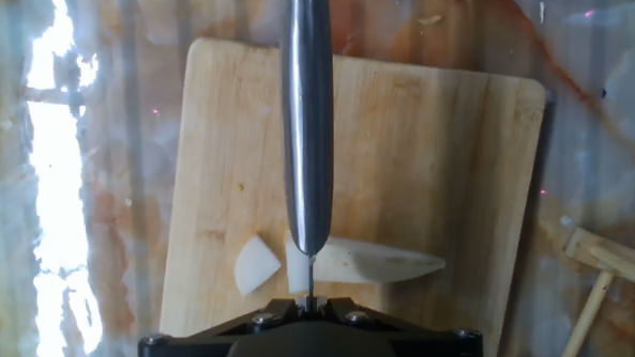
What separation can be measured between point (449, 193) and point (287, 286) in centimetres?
12.7

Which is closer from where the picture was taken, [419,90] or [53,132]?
[419,90]

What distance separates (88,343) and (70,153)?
0.14 metres

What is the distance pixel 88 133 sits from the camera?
13.55 inches

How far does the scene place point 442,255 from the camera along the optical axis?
32.7 centimetres

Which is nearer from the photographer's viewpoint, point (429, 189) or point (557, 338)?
point (429, 189)

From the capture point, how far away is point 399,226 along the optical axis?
326mm

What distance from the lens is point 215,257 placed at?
0.33m

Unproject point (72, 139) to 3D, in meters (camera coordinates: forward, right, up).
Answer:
(0.345, -0.174, 0.028)

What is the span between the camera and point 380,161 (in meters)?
0.32

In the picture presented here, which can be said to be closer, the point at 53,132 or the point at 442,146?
the point at 442,146

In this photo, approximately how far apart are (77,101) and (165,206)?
0.314 feet

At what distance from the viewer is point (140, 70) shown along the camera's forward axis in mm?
337

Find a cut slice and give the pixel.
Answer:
(255,265)

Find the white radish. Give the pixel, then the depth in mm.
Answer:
(376,264), 314 mm

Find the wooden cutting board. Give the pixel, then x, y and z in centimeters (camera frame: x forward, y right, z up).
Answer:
(444, 155), at (31.9, 8.4, 1.5)

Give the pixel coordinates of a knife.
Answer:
(308, 124)

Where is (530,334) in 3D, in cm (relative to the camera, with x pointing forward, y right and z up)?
(34.8, 15.2, -11.1)

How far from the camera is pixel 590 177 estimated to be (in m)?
0.33

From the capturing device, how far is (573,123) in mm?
328

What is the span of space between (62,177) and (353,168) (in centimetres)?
20.8
